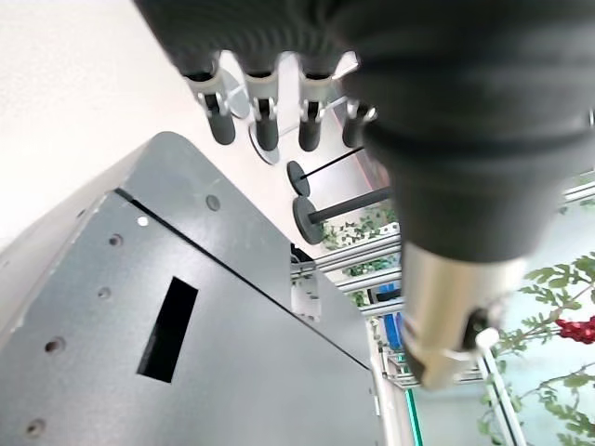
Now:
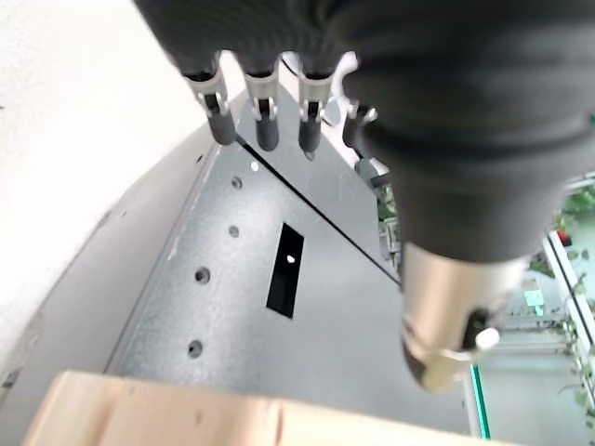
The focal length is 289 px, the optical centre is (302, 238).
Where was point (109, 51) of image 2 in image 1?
[20, 86]
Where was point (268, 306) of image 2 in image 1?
[139, 372]
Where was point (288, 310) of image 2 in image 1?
[167, 375]
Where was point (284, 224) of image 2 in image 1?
[174, 278]
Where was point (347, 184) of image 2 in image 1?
[257, 232]
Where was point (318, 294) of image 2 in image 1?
[209, 349]
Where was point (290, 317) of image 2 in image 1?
[169, 382]
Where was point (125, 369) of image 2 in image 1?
out of view
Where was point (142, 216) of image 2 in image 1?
[14, 272]
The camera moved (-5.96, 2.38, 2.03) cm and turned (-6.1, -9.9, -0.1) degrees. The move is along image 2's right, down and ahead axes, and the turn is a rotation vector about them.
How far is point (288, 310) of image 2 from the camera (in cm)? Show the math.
Same point in image 1: (167, 375)
Lens distortion: small
With the camera's turn undone = (167, 375) rotated by (6.1, 9.9, 0.1) degrees = (228, 332)
Disparity in x = 228 − 288 = -60 px
Pixels from centre = 228 − 302 = -74 px
Depth = (focal length × move right − pixels from centre × move ahead) / disparity = (289 × (-5.96) − (-74) × 2.03) / (-60) = (-1722.44 − (-150.22)) / (-60) = -1572.22 / (-60) = 26.2 cm
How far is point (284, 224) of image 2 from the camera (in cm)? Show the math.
Same point in image 1: (174, 278)
Lens distortion: small
With the camera's turn undone = (174, 278) rotated by (6.1, 9.9, 0.1) degrees = (231, 245)
Disparity in x = 231 − 284 = -53 px
Pixels from centre = 231 − 302 = -71 px
Depth = (focal length × move right − pixels from centre × move ahead) / disparity = (289 × (-5.96) − (-71) × 2.03) / (-53) = (-1722.44 − (-144.13)) / (-53) = -1578.31 / (-53) = 29.8 cm
